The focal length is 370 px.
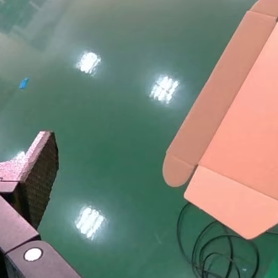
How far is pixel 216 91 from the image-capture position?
524 millimetres

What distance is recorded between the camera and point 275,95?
1.429 ft

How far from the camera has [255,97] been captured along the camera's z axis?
0.46 metres

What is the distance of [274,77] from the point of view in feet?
1.50
